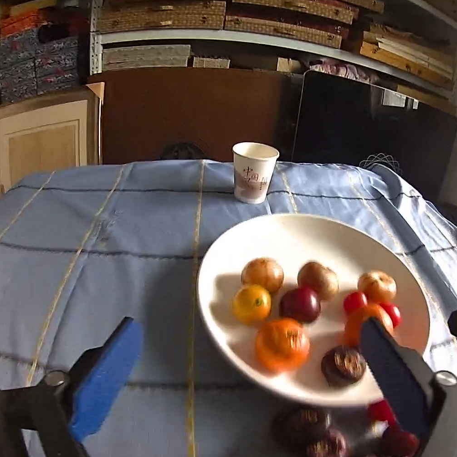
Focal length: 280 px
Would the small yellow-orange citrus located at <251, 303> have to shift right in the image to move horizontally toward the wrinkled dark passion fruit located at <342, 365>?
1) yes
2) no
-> 1
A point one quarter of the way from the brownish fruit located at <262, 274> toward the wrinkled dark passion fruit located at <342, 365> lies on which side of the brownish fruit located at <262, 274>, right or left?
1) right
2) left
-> 1
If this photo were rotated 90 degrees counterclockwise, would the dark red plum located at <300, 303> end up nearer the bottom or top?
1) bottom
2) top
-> 2
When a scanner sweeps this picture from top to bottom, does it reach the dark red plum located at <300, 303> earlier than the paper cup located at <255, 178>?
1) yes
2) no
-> 2
